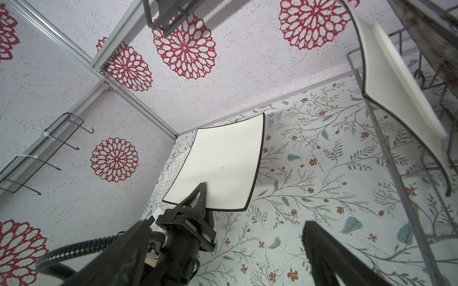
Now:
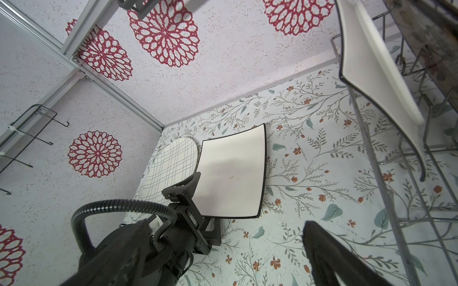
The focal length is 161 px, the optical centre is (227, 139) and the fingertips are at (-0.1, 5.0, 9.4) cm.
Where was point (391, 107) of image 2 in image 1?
[411, 120]
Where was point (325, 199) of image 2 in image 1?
[343, 212]
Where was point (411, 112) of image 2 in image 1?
[433, 126]
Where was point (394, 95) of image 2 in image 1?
[414, 108]
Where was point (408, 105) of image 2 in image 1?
[429, 119]
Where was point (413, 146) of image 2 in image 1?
[437, 160]
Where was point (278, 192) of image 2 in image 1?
[294, 203]
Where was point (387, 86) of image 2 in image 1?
[407, 102]
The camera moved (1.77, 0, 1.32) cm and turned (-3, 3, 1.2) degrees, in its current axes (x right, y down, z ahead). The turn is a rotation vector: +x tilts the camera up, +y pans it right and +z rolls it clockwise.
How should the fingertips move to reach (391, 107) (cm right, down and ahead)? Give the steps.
In image 1: (411, 120)
Lens distortion: small
Without the rotation = (411, 120) rotated by (3, -3, -1.2) degrees = (393, 109)
Disparity in x = 393 − 391 = 2 px, too small to triangulate
Estimated depth ≈ 13.5 cm
Right of the camera = (x − centre x) × depth / focal length = (391 − 227) × 13.5 / 161 = 13.8 cm
Down from the camera = (y − centre y) × depth / focal length = (107 − 139) × 13.5 / 161 = -2.7 cm
From the fingertips = (right, down, depth) − fingertips = (13.8, -2.7, 13.5) − (-0.1, 5.0, 9.4) = (13.9, -7.7, 4.1) cm
Between the fingers? no
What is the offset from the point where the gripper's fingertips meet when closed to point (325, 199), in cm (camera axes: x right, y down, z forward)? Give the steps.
In image 1: (343, 212)
Lens distortion: small
Without the rotation = (343, 212) rotated by (3, -3, -1.2) degrees = (330, 198)
Disparity in x = 330 − 325 = 5 px, too small to triangulate
Estimated depth ≈ 27.4 cm
Right of the camera ≈ 16.8 cm
Down from the camera ≈ 9.7 cm
From the fingertips = (right, down, depth) − fingertips = (16.8, 9.7, 27.4) − (-0.1, 5.0, 9.4) = (16.9, 4.7, 18.0) cm
Between the fingers? no
